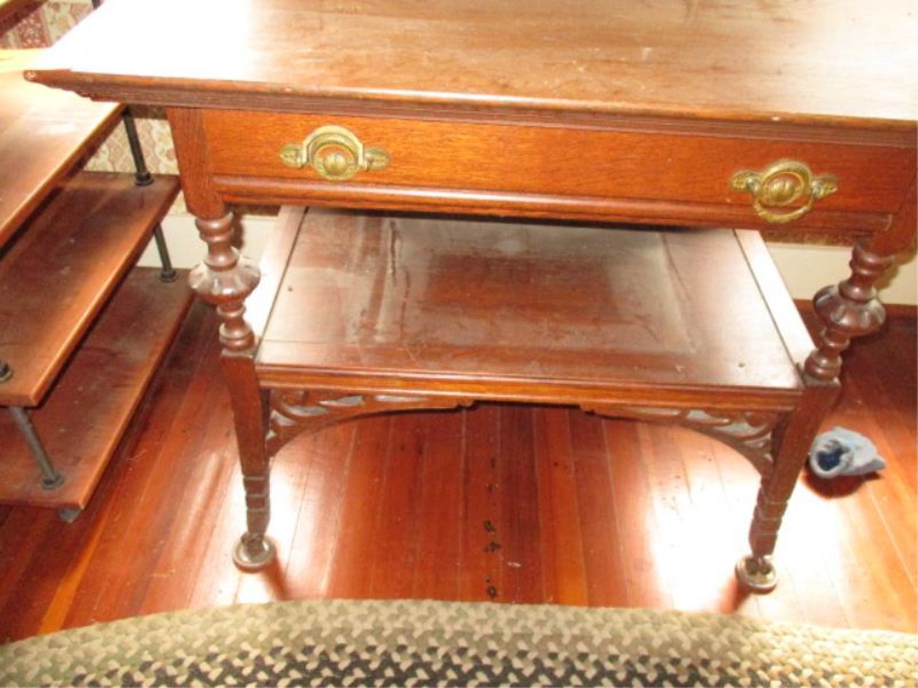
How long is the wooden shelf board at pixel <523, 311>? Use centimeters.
Around 70 centimeters
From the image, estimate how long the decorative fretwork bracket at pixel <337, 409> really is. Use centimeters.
Around 27 centimeters
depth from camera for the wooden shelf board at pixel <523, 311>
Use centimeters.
Around 170 centimeters
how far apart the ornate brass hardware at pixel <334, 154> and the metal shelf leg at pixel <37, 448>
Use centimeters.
Around 64 centimeters
